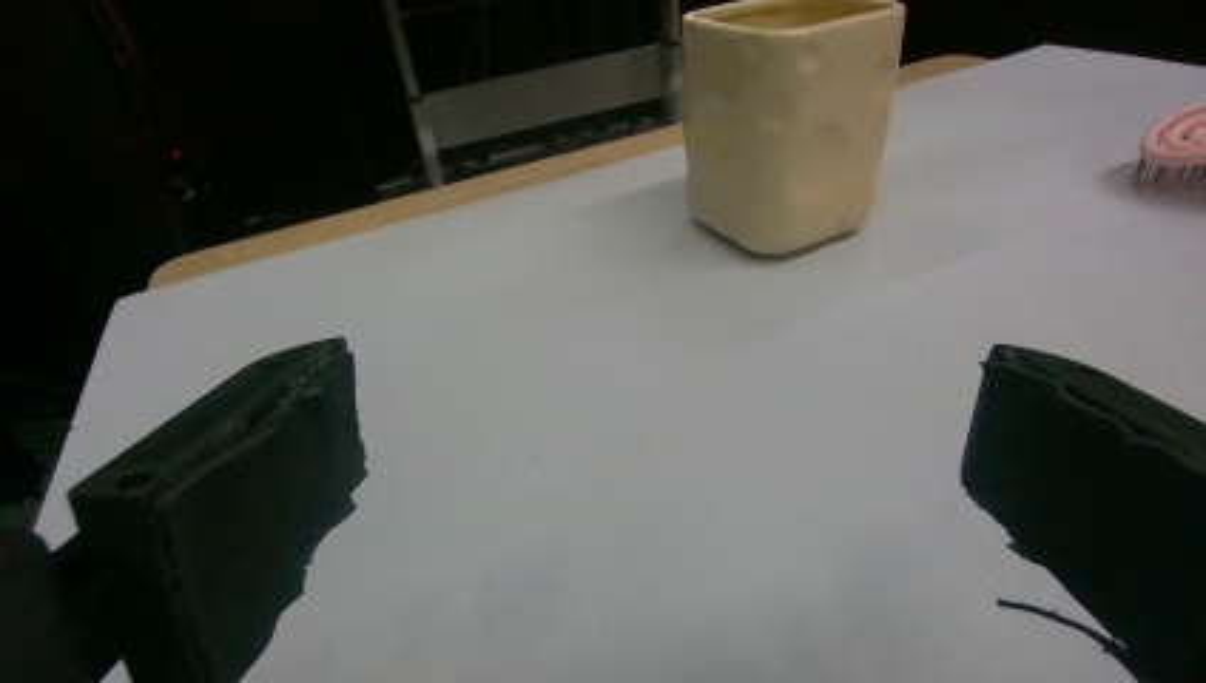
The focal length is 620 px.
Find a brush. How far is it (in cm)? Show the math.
Position in the image: (1170, 169)
Edges: (1169, 115), (1169, 194)
Size in pixels = 194 − 115 = 79 px
Actual size ≈ 4.5 cm
Distance = focal length × actual size ÷ size in pixels = 620 × 4.5 ÷ 79 = 35.3 cm
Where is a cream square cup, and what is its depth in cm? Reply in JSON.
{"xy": [789, 61], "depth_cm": 25.9}
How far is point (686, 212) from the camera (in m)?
0.380
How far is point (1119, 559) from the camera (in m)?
0.068
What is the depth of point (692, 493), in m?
0.208
